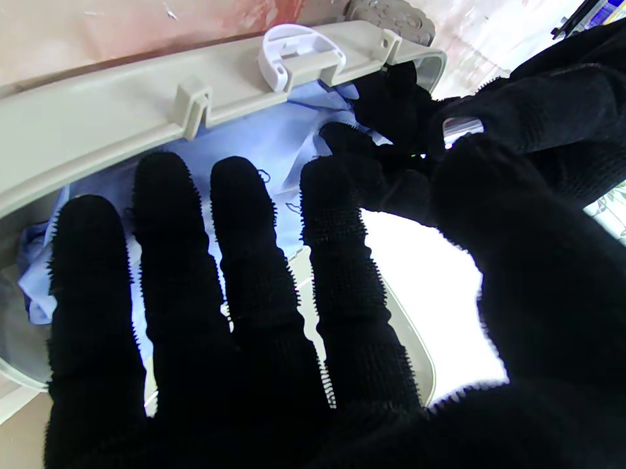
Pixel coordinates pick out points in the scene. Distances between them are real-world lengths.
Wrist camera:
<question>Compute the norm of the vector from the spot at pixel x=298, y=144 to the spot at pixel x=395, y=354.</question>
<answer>Roughly 11.1 cm in a straight line.</answer>
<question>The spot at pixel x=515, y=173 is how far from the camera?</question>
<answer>Looks like 7.2 cm.</answer>
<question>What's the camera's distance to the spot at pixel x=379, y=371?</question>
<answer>The spot at pixel x=379, y=371 sits about 9.4 cm away.</answer>
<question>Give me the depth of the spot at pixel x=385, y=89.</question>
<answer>Roughly 19.3 cm.</answer>
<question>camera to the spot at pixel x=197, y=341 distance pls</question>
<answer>Estimated at 8.6 cm.</answer>
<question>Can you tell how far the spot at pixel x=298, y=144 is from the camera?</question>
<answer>17.4 cm from the camera.</answer>
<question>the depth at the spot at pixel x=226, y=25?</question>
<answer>It's roughly 17.9 cm from the lens.</answer>
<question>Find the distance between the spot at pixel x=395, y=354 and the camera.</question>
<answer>Depth: 9.9 cm.</answer>
